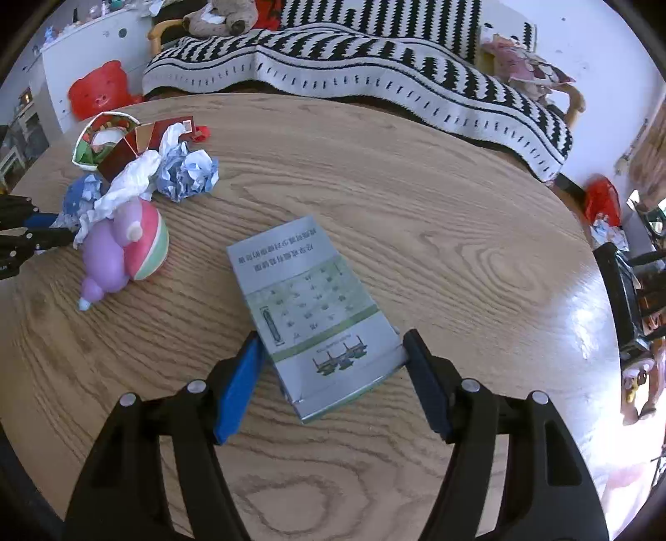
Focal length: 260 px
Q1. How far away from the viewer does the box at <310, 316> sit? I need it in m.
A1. 0.107 metres from the camera.

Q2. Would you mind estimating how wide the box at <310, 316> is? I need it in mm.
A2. About 53 millimetres across.

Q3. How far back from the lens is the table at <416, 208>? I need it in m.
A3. I'd estimate 0.190 metres.

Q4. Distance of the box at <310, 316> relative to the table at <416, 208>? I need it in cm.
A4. The distance is about 13.2 centimetres.

